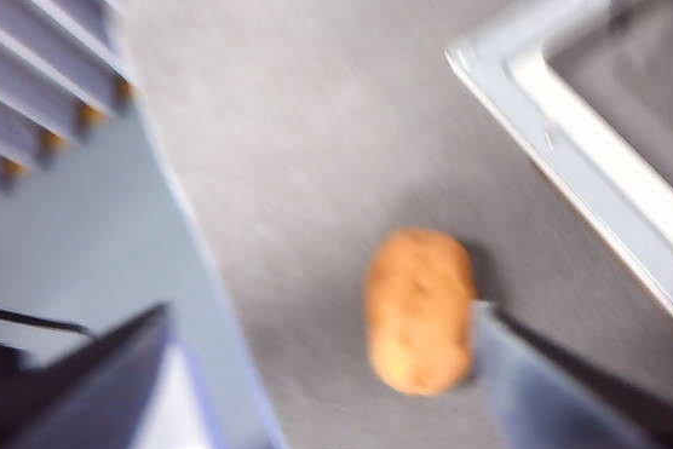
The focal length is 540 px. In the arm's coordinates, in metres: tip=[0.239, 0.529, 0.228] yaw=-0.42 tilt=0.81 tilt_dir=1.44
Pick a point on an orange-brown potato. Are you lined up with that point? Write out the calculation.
Orange-brown potato: at (420, 310)
Where the gripper would land if lowered vertically: (422, 379)
Offset right in the picture ≈ 0.002 m
Offset up in the picture ≈ 0.034 m
Picture right, in the arm's axes = (cos(yaw), sin(yaw)) = (cos(-0.42), sin(-0.42)) = (0.913, -0.408)
Picture up, in the arm's axes = (-sin(yaw), cos(yaw)) = (0.408, 0.913)
Move = offset right × picture right + offset up × picture up = 0.002 × (0.913, -0.408) + 0.034 × (0.408, 0.913) = (0.016, 0.030) m
Goal = tip + move = (0.239, 0.529) + (0.016, 0.030) = (0.255, 0.559) m
Distance to move = √(0.016² + 0.030²) = 0.034 m
Lined up (within 0.02 m)? 0.034 ≥ 0.02, so no
